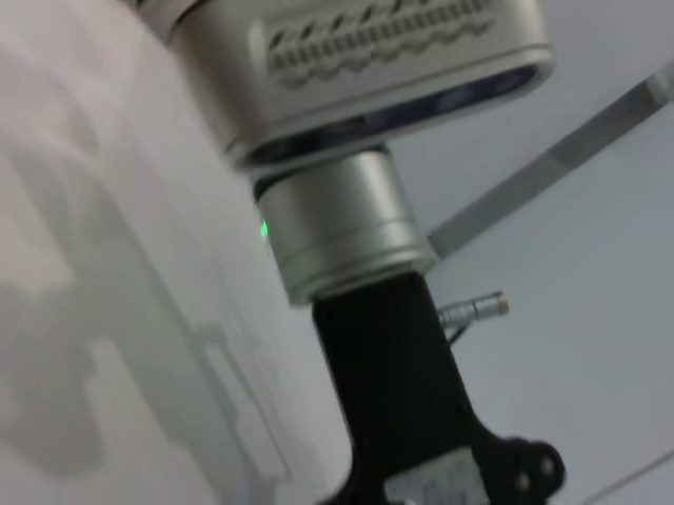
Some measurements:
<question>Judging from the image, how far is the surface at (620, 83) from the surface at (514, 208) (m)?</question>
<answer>0.21</answer>
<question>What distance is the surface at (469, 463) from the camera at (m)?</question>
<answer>0.18</answer>
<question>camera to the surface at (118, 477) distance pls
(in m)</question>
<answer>0.21</answer>
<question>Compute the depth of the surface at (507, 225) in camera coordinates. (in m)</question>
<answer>0.87</answer>
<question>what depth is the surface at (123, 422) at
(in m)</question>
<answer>0.22</answer>
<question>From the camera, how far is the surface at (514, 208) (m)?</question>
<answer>0.86</answer>
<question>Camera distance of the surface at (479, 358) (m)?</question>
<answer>0.85</answer>
